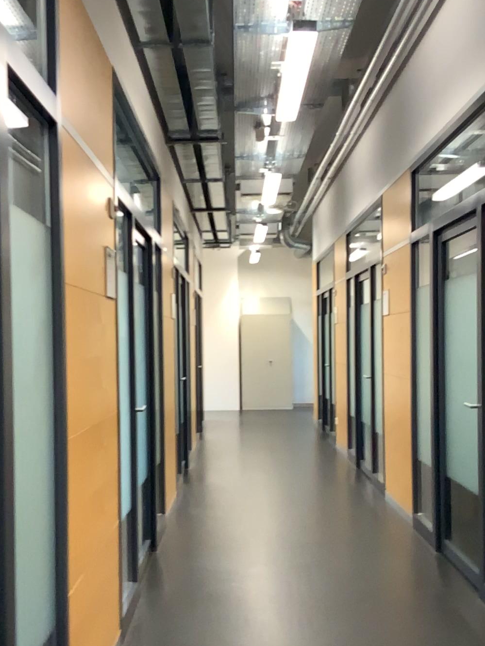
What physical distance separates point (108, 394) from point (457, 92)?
257 centimetres

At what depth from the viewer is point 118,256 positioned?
3506 millimetres

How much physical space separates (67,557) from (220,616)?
4.92 feet

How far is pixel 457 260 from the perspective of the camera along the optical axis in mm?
4386

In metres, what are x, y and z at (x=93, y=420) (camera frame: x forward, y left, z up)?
(2.99, 0.58, -0.38)

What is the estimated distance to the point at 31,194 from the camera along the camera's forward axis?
91.7 inches

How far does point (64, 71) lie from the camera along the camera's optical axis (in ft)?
8.91

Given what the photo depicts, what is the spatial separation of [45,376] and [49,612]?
2.36 ft

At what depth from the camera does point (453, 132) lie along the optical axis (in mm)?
4391

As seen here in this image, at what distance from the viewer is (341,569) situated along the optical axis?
4478 mm

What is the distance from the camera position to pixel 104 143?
335cm

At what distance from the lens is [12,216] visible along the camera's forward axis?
227 centimetres

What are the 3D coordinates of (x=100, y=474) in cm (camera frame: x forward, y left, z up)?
(308, 57, -61)

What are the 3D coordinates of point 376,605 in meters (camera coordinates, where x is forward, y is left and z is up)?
(3.91, -0.68, -1.44)

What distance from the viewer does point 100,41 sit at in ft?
11.2
